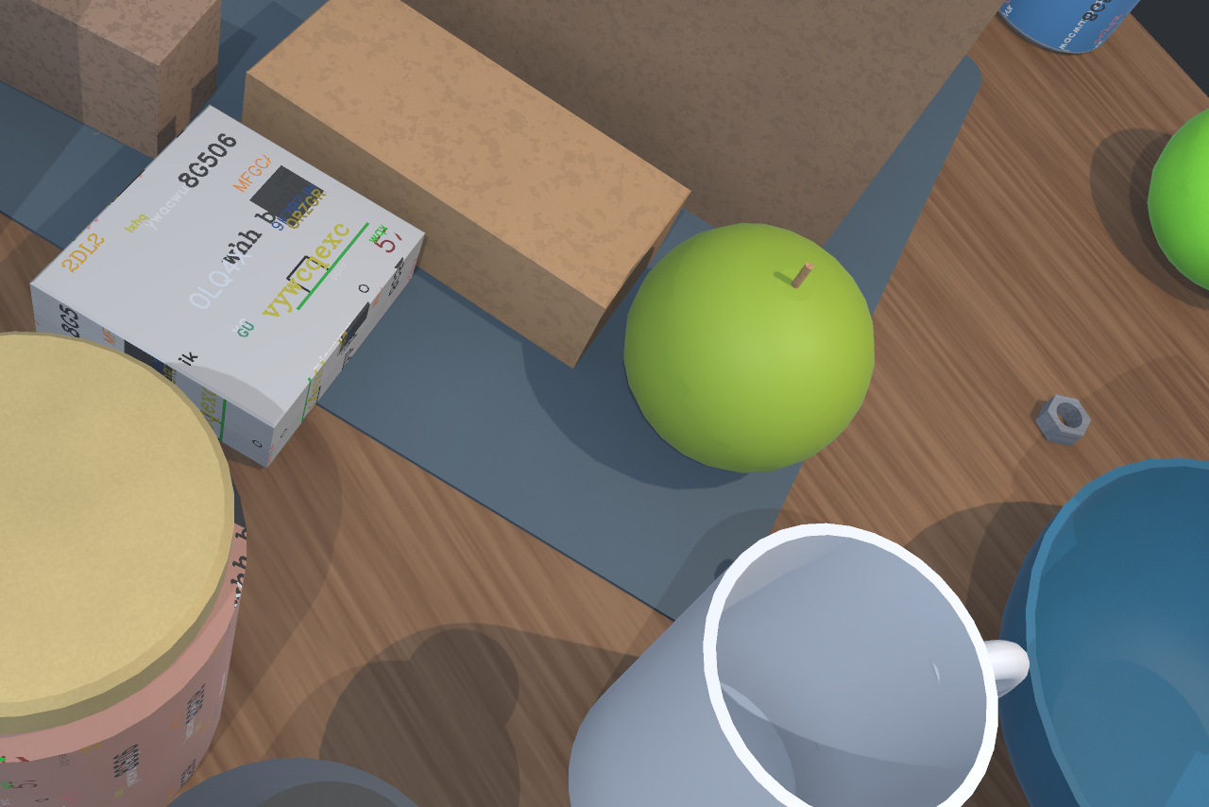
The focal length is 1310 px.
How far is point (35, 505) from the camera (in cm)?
24.8
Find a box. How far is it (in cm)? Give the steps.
Position in the image: (468, 166)
Opposite edges: (277, 45), (635, 282)
Size in the image = sqrt((635 - 277)^2 + (282 - 45)^2) = 429 px
Real size ≈ 13.7 cm
Distance from the camera = focal length * real size / size in the image = 1310 * 13.7 / 429 = 41.8 cm
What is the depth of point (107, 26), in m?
0.394
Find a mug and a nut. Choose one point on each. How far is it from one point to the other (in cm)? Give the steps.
Mug: pixel (804, 688), depth ≈ 37.3 cm
Nut: pixel (1070, 416), depth ≈ 49.4 cm
Gap in the image plane ≈ 14.1 cm
Depth gap = 49.4 - 37.3 = 12.1 cm
Total distance = sqrt(gap in the image plane^2 + depth gap^2) = sqrt(14.1^2 + 12.1^2) = 18.6 cm
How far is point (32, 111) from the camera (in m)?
0.427
